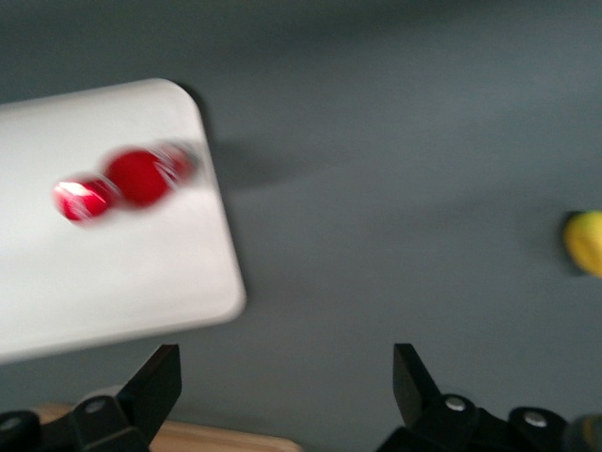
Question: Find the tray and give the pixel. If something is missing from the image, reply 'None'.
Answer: (114, 274)

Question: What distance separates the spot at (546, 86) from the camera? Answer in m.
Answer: approximately 0.38 metres

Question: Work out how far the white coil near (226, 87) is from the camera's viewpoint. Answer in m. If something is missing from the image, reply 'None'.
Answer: None

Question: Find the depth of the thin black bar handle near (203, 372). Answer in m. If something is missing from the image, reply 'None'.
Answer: None

